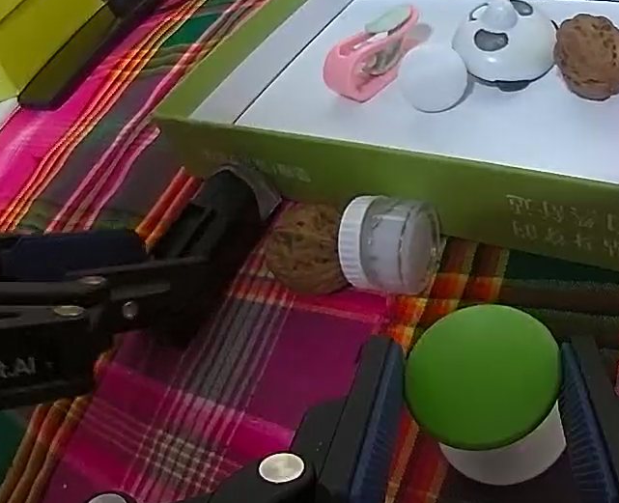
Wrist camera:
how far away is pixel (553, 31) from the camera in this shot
Somewhere near 21 centimeters.
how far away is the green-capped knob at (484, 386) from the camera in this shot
Somewhere near 11 centimeters.
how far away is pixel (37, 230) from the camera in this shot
Somewhere near 30 centimeters.
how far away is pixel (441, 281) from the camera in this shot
Somewhere near 17 centimeters.
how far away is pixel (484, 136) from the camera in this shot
Somewhere near 20 centimeters.
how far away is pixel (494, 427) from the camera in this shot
Somewhere near 11 centimeters.
